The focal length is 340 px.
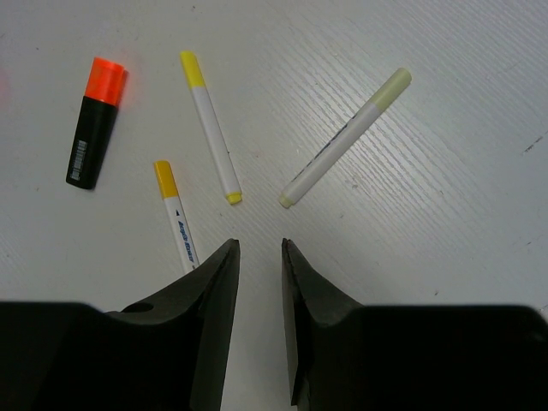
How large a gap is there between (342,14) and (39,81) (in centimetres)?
26.5

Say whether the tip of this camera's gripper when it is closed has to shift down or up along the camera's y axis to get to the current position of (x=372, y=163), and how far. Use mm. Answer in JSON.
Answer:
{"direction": "up", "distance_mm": 50}

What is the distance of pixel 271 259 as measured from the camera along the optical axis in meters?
0.251

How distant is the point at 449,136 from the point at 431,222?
0.193 feet

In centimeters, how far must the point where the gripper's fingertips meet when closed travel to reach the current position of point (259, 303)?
11.8

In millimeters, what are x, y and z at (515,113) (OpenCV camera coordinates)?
(156, -63, 215)

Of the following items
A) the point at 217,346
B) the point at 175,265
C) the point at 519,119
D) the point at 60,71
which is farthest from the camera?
the point at 60,71

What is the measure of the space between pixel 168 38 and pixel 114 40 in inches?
1.98

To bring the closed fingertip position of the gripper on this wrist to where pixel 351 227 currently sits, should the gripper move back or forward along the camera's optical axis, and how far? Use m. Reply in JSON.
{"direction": "forward", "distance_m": 0.089}

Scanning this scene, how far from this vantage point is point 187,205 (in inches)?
10.46

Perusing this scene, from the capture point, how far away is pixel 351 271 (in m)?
0.239

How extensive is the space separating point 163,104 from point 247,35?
0.280 feet

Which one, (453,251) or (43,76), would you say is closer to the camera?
(453,251)

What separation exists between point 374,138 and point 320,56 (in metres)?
0.071

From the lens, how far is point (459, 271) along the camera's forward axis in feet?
0.734

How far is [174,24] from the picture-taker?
266 mm

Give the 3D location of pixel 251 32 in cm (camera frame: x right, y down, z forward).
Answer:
(-1.7, -13.5, 25.2)

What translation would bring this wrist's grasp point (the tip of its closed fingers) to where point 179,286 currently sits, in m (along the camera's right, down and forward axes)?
(-0.020, 0.005, -0.056)

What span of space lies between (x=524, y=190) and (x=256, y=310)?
0.658 feet

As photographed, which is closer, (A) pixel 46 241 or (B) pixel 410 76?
(B) pixel 410 76

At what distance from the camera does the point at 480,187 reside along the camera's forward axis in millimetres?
220

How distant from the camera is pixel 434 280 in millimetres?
227

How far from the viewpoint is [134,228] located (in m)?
0.276

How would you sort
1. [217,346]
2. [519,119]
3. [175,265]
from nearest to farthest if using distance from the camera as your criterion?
[217,346], [519,119], [175,265]

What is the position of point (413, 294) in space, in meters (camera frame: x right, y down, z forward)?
(0.096, 0.058, 0.230)

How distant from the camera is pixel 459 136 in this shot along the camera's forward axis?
22.3cm

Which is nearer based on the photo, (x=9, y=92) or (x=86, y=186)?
(x=86, y=186)
